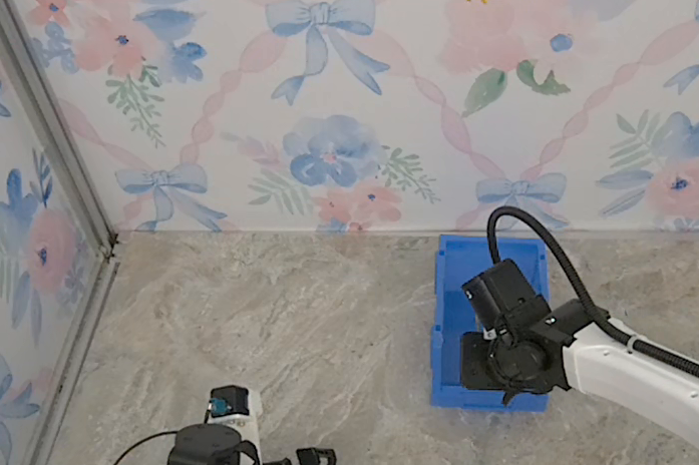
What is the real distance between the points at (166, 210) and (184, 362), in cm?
29.3
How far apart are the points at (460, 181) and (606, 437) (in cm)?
45.5
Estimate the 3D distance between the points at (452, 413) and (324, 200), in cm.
42.2
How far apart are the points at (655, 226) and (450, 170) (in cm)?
36.6
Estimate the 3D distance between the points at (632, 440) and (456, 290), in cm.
33.5
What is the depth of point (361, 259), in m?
1.197
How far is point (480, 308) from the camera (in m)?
0.788
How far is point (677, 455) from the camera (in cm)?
97.9
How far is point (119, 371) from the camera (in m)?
1.065
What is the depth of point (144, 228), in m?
1.252
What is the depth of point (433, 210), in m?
1.224
